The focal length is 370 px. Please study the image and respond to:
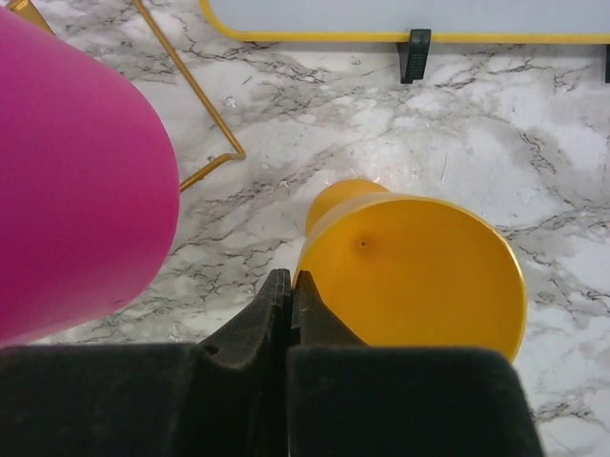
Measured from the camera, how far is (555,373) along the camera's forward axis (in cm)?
30.5

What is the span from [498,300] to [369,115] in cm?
17.7

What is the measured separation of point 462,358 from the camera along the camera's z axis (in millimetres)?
32

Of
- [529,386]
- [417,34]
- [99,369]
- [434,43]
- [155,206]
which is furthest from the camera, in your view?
[529,386]

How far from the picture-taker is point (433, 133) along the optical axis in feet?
0.926

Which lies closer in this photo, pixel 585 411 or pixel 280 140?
pixel 280 140

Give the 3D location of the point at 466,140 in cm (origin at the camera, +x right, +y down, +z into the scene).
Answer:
(12.1, -6.9, 28.3)

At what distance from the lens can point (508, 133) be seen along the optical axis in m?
0.283

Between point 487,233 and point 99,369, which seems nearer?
point 99,369

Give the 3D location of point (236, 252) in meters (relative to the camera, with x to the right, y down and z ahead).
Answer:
(-0.055, 0.017, 0.291)

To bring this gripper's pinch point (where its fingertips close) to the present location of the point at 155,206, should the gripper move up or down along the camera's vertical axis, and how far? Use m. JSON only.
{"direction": "up", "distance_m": 0.026}

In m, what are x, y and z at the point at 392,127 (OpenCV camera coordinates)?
(0.064, -0.079, 0.281)

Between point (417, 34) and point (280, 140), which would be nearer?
point (417, 34)

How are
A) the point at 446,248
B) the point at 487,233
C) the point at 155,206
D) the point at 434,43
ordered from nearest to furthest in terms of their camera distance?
the point at 155,206
the point at 487,233
the point at 446,248
the point at 434,43

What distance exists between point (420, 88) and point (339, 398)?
0.288m

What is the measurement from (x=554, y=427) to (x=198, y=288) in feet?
1.040

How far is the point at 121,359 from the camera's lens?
32 millimetres

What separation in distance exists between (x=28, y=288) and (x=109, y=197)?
24mm

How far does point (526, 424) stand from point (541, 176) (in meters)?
0.310

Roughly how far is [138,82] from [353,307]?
228 mm

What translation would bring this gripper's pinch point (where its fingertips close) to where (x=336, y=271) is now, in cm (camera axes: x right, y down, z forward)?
(2.1, 0.2, 4.6)

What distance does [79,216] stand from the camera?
0.243 ft

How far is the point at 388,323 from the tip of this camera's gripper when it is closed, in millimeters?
60

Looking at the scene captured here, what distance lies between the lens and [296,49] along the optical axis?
0.274 meters

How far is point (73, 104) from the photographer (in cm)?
7.4

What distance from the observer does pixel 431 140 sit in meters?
0.283

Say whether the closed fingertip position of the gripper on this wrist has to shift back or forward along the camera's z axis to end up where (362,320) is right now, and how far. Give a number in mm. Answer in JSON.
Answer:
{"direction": "forward", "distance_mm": 34}
